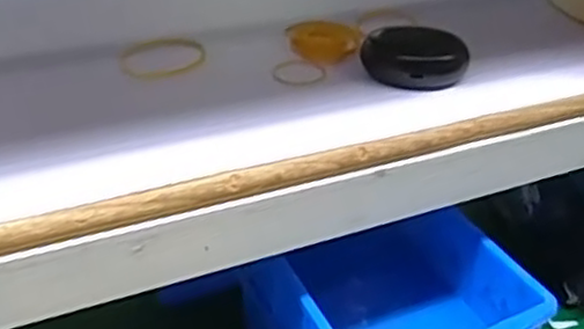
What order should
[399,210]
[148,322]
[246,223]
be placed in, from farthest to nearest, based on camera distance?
1. [148,322]
2. [399,210]
3. [246,223]

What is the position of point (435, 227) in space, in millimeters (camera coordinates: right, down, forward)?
(103, 45, 537)

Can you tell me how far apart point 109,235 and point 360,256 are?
0.240 m

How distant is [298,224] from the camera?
0.410 metres

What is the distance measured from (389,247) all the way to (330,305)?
0.073 meters

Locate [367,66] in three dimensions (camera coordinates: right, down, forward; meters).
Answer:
(0.045, -0.058, 0.448)

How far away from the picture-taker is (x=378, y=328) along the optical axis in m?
0.510

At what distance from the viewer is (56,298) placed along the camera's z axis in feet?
1.206

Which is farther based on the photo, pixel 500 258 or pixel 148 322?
pixel 148 322

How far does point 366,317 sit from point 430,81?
6.97 inches

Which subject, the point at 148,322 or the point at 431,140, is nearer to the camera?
the point at 431,140

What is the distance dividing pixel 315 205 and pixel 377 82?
8.5 cm

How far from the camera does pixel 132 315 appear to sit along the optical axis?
0.633 metres

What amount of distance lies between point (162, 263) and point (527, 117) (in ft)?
0.698

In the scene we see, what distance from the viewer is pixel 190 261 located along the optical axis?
384 millimetres

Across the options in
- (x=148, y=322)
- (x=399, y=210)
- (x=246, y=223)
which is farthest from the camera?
(x=148, y=322)

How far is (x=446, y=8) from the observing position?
63.2 centimetres

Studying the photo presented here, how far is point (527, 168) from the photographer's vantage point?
0.469 meters

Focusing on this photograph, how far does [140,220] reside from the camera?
36.1 centimetres

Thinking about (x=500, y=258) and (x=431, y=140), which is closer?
(x=431, y=140)

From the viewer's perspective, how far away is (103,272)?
0.369m

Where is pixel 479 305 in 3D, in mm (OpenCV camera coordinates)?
(129, 96, 514)
